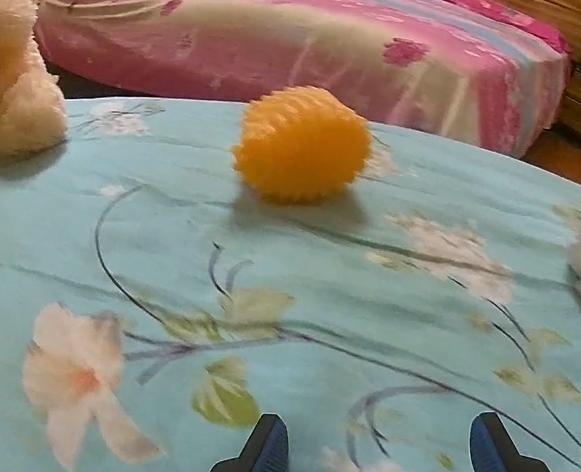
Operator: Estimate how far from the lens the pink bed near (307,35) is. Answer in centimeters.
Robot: 63.8
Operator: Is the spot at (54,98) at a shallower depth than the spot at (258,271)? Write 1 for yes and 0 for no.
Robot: 0
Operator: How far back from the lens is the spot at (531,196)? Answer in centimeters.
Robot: 26.3
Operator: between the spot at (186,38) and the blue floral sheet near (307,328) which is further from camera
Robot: spot at (186,38)
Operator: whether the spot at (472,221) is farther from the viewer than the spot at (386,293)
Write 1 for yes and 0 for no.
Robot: 1
